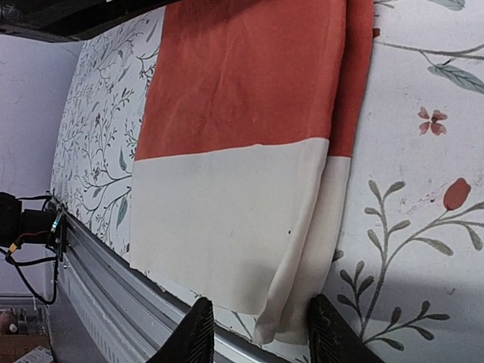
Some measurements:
The off-center distance of the fabric at (232, 154) from the gripper centerline is 0.013 meters to the left.
The up/down offset of the fabric at (232, 154) from the tool axis, in the gripper's own frame, is 0.039 meters up.
